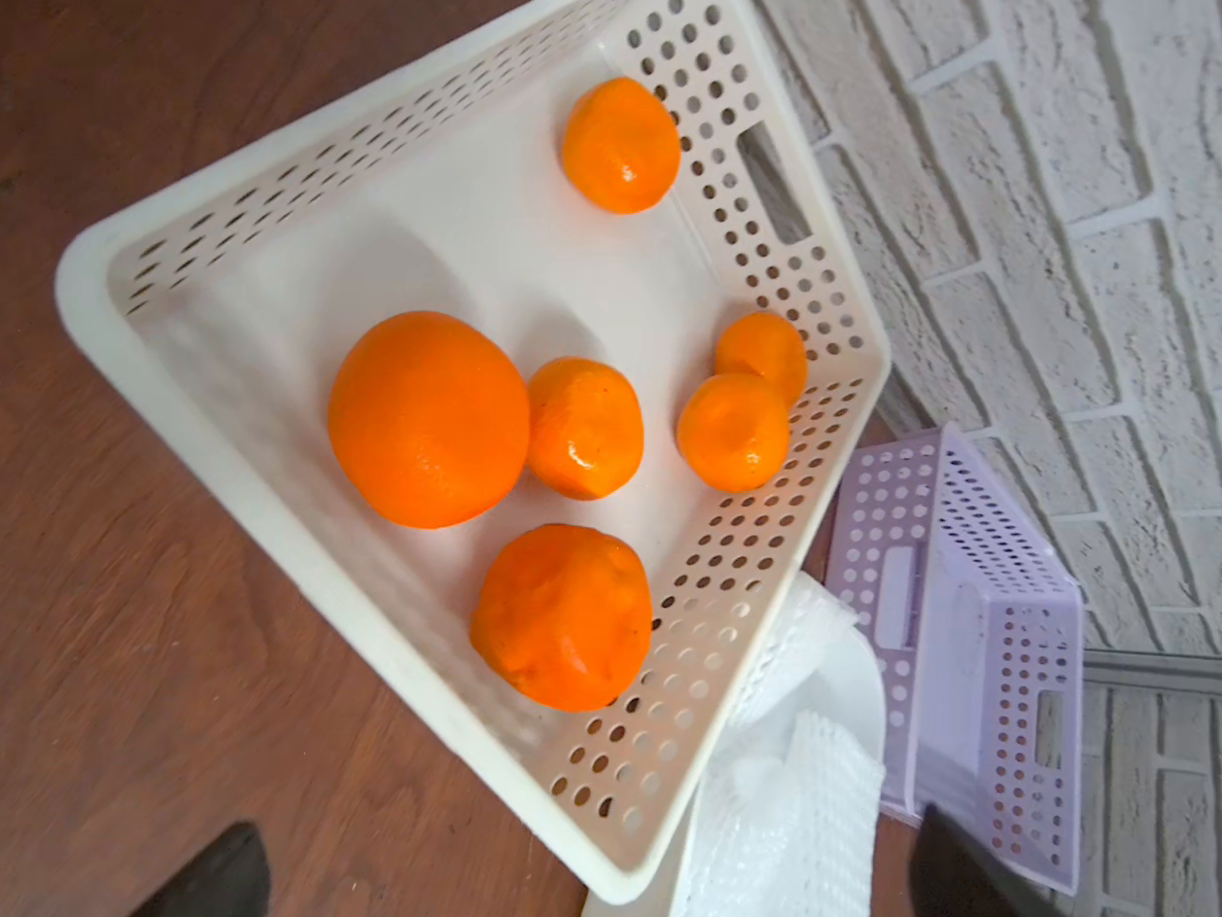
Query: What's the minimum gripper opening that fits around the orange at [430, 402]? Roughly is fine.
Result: 70mm
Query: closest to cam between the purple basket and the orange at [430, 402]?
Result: The orange
